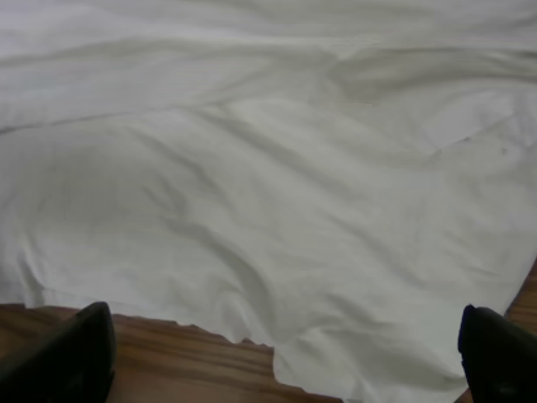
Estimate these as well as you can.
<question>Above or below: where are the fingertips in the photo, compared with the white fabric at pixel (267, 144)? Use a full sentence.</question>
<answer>In the photo, the fingertips are below the white fabric at pixel (267, 144).</answer>
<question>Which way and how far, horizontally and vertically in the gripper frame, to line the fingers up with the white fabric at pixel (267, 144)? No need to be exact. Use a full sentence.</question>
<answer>To center the white fabric at pixel (267, 144) on the tool axis, the gripper moves 0.02 metres to the left and 0.04 metres down.</answer>
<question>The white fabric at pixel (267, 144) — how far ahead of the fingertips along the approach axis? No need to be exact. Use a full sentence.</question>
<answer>Along where the gripper points, the separation between its tips and the white fabric is 0.23 metres.</answer>
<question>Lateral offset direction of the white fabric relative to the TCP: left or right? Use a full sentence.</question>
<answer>With the gripper as reference, the white fabric sits to the left.</answer>
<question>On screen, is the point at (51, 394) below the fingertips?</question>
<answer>Yes.</answer>
